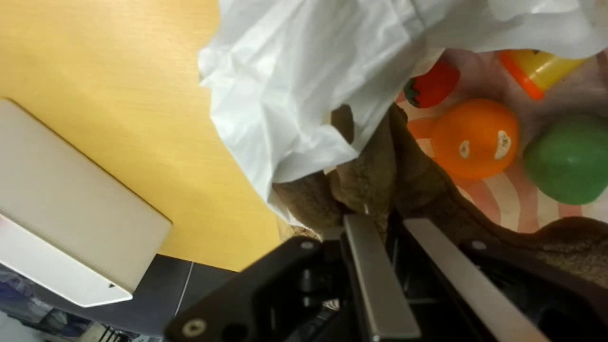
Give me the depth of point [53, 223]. Around 23.0 inches.
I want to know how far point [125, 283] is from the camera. 25.5 inches.
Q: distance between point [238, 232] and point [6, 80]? That's roughly 18.3 inches.
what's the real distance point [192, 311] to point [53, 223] They're about 25.1 inches apart.
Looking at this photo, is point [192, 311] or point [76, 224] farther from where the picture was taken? My answer is point [76, 224].
